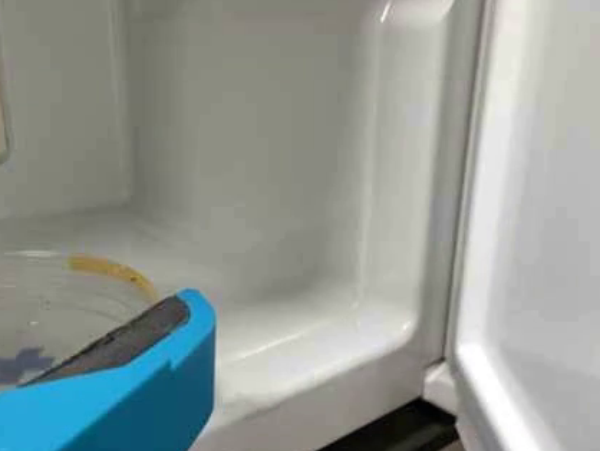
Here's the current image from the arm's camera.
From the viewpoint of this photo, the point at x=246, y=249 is 349 mm away.
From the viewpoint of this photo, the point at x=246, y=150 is 344 mm away.
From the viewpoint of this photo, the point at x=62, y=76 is 405 mm away.
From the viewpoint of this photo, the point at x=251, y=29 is 327 mm away.
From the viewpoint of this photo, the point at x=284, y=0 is 306 mm away.
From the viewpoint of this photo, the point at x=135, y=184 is 445 mm away.
